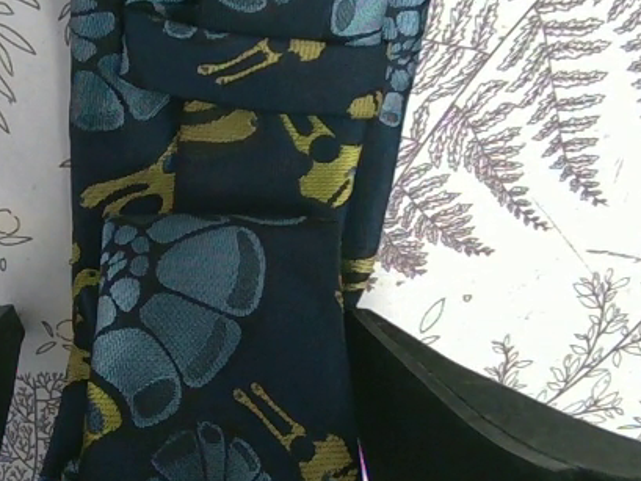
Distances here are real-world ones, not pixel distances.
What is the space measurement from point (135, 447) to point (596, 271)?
0.109 metres

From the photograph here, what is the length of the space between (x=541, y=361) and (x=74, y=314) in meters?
0.108

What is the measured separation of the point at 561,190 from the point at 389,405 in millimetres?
65

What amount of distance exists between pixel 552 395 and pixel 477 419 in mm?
91

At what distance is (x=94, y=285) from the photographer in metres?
0.132

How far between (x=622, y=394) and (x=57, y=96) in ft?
0.486

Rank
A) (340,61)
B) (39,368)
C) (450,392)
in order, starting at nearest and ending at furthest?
1. (450,392)
2. (340,61)
3. (39,368)

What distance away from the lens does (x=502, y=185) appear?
152 millimetres

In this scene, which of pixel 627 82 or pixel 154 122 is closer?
pixel 154 122

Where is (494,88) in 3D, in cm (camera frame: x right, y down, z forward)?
(3.4, -3.1, 14.4)

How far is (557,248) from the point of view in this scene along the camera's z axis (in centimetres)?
16.0

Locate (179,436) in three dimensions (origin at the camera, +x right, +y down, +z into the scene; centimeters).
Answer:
(-2.4, 3.4, 11.3)

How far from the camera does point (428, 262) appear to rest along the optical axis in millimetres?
155

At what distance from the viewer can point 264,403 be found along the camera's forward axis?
115mm

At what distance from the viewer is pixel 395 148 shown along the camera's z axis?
139 mm

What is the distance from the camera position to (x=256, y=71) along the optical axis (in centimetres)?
11.9

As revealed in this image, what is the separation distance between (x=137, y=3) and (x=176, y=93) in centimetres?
1.7

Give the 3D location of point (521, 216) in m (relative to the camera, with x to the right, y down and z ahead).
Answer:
(0.042, -0.005, 0.155)

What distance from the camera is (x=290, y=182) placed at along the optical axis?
12.6 cm

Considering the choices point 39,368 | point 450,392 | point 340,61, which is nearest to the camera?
point 450,392

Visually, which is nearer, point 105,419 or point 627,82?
point 105,419

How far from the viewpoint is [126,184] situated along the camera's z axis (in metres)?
0.126
